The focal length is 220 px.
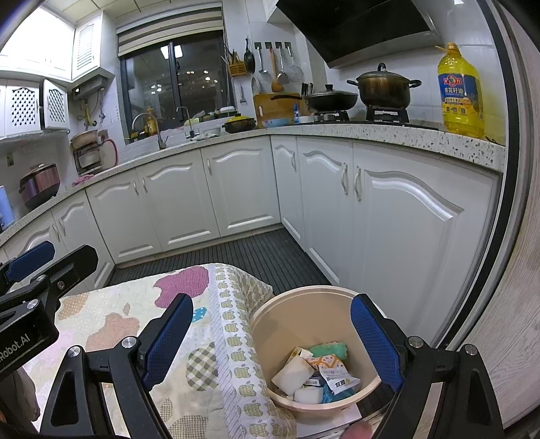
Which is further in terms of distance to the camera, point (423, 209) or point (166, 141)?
point (166, 141)

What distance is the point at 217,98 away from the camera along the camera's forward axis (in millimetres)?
1774

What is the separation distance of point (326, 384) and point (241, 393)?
0.30 m

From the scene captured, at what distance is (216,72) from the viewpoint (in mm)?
1693

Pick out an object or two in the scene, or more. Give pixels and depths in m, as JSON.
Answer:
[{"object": "round beige plastic bin", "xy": [284, 323], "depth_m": 0.437}]

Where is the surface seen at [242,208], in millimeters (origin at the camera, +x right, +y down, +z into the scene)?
(-192, -76, 1541)

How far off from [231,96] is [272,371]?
2069mm

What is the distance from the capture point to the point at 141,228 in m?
1.37

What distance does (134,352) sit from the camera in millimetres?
61

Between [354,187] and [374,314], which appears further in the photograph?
[354,187]

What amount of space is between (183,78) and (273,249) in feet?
5.79

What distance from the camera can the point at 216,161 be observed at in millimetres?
1365

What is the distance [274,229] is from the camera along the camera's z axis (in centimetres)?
164.9

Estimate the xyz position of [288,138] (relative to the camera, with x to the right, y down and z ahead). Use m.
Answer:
(0.095, -0.430, 1.095)

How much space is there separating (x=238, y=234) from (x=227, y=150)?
0.61 metres

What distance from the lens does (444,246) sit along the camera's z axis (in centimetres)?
34.1

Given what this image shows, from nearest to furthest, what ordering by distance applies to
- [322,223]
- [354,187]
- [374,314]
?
[374,314] < [354,187] < [322,223]

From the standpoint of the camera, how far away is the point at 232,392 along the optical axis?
0.19 m
